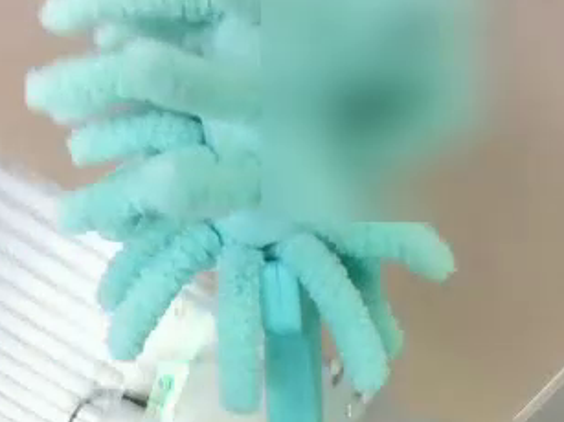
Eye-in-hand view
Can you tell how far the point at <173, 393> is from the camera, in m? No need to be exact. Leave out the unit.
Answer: 0.66
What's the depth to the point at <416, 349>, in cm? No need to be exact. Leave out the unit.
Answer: 52
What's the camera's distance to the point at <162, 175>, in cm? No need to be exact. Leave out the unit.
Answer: 9
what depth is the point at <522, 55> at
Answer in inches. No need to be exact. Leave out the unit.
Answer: 17
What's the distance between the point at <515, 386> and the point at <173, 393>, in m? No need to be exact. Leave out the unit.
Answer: 0.34
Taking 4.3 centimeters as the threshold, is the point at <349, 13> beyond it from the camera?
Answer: yes
